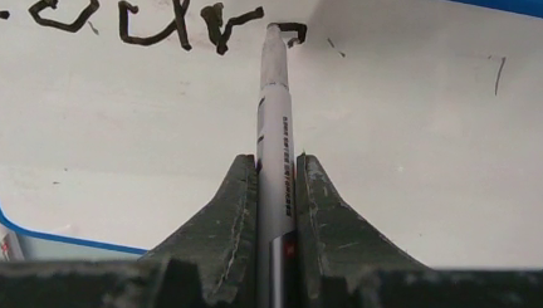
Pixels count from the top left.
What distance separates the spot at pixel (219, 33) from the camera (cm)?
approx. 18.2 cm
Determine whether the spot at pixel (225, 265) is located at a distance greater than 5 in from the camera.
nope
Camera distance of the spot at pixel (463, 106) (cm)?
approx. 19.6 cm
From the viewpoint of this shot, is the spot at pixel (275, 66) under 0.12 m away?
nope
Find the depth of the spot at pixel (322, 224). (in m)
approx. 0.094 m
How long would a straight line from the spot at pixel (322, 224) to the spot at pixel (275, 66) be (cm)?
approx. 7.7 cm
